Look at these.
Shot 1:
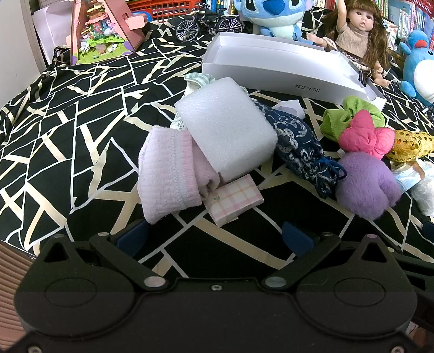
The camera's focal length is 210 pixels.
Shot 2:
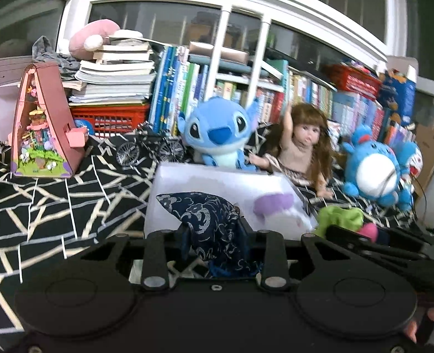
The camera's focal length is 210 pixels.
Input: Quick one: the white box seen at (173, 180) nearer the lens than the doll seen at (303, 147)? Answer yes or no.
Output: yes
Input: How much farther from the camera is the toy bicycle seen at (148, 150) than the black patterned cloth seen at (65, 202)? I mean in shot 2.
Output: around 7.5 inches
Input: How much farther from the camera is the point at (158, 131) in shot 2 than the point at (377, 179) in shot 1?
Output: 14.4 inches
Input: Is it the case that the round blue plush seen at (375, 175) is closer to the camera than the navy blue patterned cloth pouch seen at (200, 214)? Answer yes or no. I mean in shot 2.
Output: no
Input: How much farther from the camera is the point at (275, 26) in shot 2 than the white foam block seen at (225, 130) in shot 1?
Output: 20.6 inches
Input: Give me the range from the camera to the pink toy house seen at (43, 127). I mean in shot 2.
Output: around 12.0 inches
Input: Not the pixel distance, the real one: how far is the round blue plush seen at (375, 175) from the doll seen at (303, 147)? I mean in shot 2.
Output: around 9.9 inches
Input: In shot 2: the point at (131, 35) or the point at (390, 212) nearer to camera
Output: the point at (131, 35)
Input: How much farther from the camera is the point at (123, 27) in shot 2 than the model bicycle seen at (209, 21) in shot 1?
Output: 7.1 inches
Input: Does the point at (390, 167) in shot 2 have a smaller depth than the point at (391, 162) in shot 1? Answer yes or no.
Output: no
